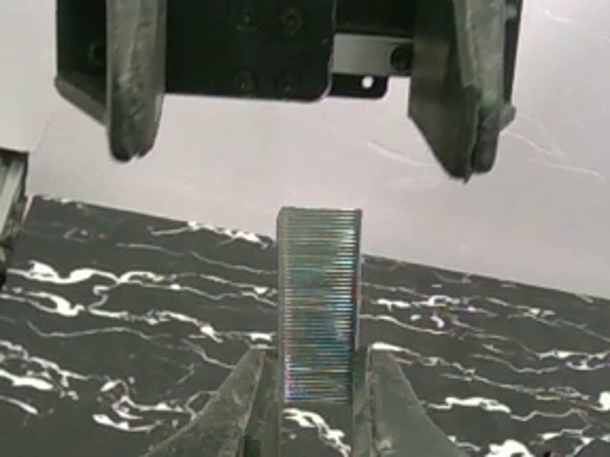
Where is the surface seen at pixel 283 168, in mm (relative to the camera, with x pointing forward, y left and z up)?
(828, 17, 53)

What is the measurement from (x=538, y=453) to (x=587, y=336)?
0.210 meters

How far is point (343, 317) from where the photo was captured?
146mm

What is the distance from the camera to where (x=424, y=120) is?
17.9cm

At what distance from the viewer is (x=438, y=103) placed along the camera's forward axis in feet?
0.543

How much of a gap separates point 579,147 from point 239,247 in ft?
1.099

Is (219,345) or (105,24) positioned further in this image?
(219,345)

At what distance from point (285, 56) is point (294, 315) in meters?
0.087

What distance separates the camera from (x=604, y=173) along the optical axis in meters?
0.874

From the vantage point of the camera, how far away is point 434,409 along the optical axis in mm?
654

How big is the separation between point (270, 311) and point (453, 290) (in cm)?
19.9

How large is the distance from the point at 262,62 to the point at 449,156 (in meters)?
0.075

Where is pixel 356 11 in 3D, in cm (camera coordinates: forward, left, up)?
(22.1, -1.3, 5.2)

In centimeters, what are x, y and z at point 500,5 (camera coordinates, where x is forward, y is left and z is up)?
(15.4, -3.3, 3.7)

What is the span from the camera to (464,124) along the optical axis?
0.466 feet

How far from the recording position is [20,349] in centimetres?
59.2

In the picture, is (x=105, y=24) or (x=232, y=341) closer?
(x=105, y=24)

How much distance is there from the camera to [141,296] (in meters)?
0.685

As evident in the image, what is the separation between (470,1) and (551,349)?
0.667 meters

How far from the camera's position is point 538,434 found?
2.164 feet
